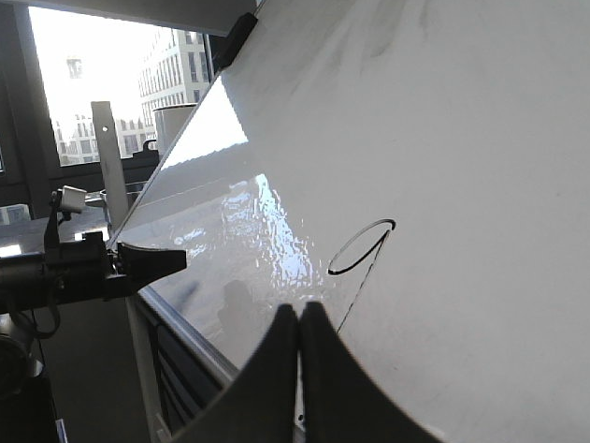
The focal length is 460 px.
distance camera point <440, 84>
Give it in millimetres.
Somewhere near 397 mm.

distance camera point <470, 256>
Give it in millimetres.
Somewhere near 296 mm.

distance camera point <242, 134>
Give it in millimetres.
Somewhere near 715 mm.

distance camera point <346, 290>
Give it in millimetres.
Somewhere near 367 mm.

distance camera point <3, 290>
Give it in millimetres.
Somewhere near 424 mm.

distance camera point <15, 324>
Give it in millimetres.
Somewhere near 451 mm.

How far would I have to move to get from point <470, 256> to point <3, 290> in a straight line? Give it in millimetres.
Looks like 402 mm.

How much distance separates the camera from point <458, 341>? Give it in millimetres.
About 274 mm.

